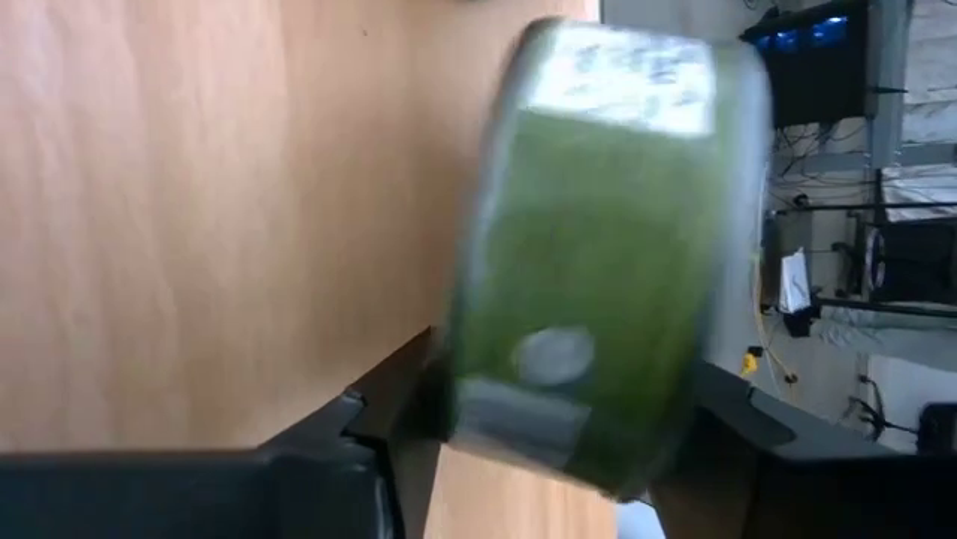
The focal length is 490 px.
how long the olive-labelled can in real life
75 millimetres.
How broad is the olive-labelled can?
37 millimetres.
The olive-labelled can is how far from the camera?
70 millimetres.
